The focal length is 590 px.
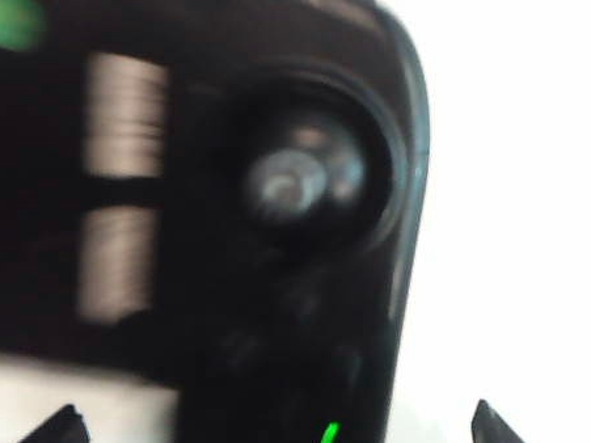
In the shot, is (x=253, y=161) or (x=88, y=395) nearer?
(x=253, y=161)

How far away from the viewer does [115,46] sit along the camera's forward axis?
0.313 ft

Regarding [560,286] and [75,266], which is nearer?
[75,266]

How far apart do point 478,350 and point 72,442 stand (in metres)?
0.090

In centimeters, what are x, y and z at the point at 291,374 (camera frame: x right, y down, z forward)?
(-0.1, 2.6, 10.2)

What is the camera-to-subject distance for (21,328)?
4.43 inches

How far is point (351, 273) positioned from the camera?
94 millimetres

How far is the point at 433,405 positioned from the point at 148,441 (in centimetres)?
7.3

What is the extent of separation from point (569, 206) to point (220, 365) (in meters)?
0.080

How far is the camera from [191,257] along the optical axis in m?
0.100

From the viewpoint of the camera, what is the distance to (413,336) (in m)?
0.142

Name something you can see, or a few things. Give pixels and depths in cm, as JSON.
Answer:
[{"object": "remote control", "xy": [176, 214], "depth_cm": 10.0}]

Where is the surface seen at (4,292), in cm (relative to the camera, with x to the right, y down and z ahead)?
(-5.1, 1.3, 11.1)

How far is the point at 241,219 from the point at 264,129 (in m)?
0.015

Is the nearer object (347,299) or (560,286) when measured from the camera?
(347,299)

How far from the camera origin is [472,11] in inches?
4.48

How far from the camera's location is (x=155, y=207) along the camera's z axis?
0.101 meters

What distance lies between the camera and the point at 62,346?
0.113 metres
